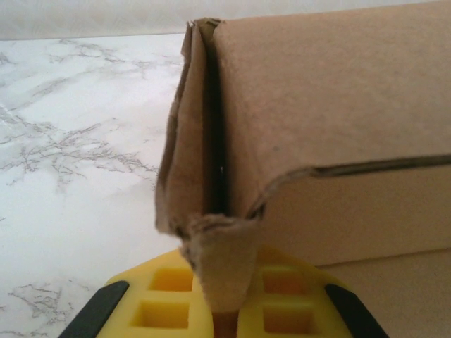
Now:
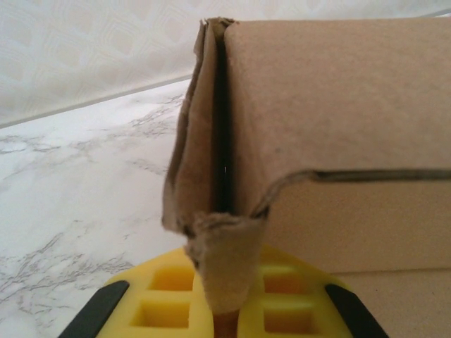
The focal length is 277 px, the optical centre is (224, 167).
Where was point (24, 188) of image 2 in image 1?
[87, 84]
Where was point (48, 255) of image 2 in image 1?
[84, 136]
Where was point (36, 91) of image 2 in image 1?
[123, 13]
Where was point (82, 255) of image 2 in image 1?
[108, 144]
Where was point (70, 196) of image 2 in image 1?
[117, 99]
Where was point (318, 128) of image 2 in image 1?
moved
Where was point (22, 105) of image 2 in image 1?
[109, 23]
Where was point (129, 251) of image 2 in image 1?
[143, 152]
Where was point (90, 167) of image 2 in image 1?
[141, 82]
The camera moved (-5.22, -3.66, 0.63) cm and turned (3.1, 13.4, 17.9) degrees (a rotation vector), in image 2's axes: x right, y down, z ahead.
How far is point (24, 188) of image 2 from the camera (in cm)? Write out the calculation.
Same point in image 1: (87, 84)
Lens distortion: small
With the camera's turn undone = (87, 84) rotated by (-3.1, -13.4, -17.9) degrees = (-24, 151)
Parallax in x = -24 - 24 = -48 px
Pixels from centre = -24 - 224 = -248 px
Depth = (focal length * move right - pixels from centre * move ahead) / parallax = (277 * (-5.22) - (-248) * 0.63) / (-48) = (-1445.94 - (-156.24)) / (-48) = -1289.7 / (-48) = 26.9 cm
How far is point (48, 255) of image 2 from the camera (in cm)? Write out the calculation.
Same point in image 1: (84, 136)
Lens distortion: small
With the camera's turn undone = (84, 136) rotated by (-3.1, -13.4, -17.9) degrees = (-10, 210)
Parallax in x = -10 - 48 = -58 px
Pixels from centre = -10 - 224 = -234 px
Depth = (focal length * move right - pixels from centre * move ahead) / parallax = (277 * (-5.22) - (-234) * 0.63) / (-58) = (-1445.94 - (-147.42)) / (-58) = -1298.52 / (-58) = 22.4 cm
